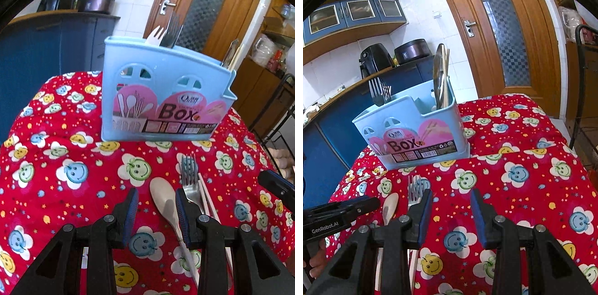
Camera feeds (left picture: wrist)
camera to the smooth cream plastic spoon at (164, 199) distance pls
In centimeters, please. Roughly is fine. approximately 14 centimetres
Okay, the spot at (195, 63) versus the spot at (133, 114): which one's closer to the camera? the spot at (195, 63)
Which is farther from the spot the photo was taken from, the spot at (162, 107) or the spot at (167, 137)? the spot at (167, 137)
